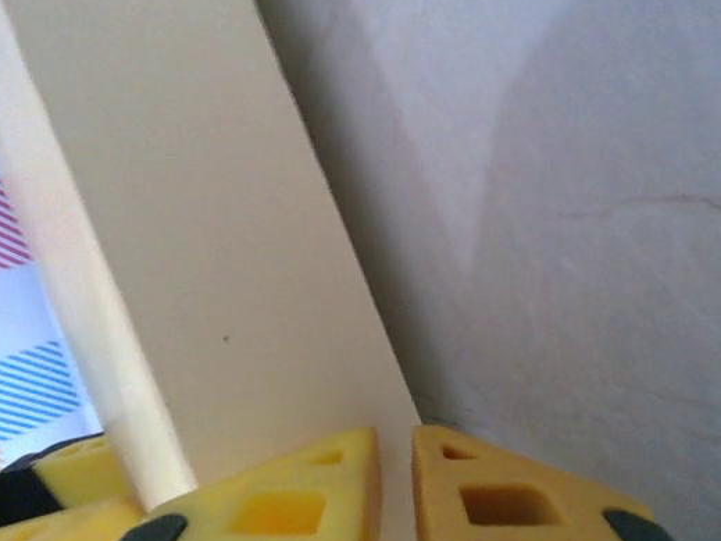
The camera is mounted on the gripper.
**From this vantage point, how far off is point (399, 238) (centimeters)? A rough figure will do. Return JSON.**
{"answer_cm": 11}

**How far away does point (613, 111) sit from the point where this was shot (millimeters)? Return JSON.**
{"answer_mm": 66}

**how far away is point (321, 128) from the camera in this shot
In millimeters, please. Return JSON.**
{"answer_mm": 113}

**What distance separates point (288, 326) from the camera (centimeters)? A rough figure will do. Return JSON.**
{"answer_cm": 9}

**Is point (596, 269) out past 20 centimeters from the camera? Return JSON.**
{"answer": false}

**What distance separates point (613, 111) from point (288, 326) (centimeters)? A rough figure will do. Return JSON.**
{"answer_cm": 6}

